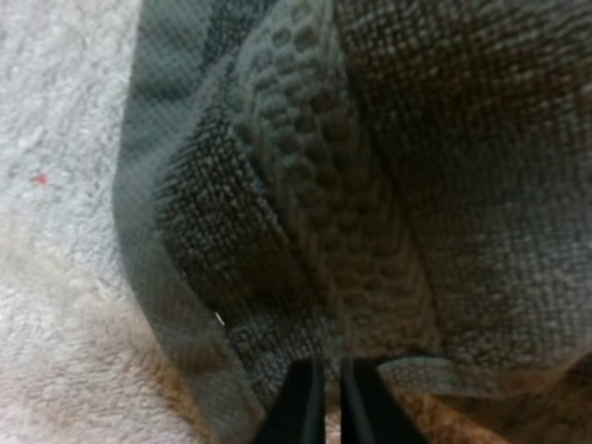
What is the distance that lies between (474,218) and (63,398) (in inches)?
4.73

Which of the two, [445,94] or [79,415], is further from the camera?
[79,415]

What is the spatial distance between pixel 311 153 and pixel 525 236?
0.04m

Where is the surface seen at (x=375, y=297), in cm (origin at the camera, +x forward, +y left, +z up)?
(12.1, -1.5, -1.4)

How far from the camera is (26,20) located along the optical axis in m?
0.14

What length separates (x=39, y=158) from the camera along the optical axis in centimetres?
14.7

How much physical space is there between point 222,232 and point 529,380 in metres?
0.07

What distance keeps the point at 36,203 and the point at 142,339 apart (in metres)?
0.04

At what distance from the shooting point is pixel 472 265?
11.4 centimetres

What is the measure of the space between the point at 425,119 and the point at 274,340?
0.199 ft

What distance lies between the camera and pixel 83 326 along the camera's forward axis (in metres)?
0.15

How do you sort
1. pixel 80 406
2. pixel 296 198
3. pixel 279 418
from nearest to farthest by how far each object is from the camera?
pixel 279 418 < pixel 296 198 < pixel 80 406

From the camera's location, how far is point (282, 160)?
11.0 cm

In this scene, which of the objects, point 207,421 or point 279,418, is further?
point 207,421

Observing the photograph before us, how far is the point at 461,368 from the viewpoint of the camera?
125mm

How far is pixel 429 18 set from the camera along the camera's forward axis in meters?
0.10

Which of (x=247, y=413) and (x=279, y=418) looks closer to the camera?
(x=279, y=418)

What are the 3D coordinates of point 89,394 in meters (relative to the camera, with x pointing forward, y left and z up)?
(0.157, 0.059, -0.045)

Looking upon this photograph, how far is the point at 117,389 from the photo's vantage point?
15.7cm

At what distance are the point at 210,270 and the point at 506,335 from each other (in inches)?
2.56

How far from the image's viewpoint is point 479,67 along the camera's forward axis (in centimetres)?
9.6

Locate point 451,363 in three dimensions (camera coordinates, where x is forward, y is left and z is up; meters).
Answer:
(0.125, -0.033, -0.029)

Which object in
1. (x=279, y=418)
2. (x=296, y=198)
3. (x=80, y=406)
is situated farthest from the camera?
(x=80, y=406)
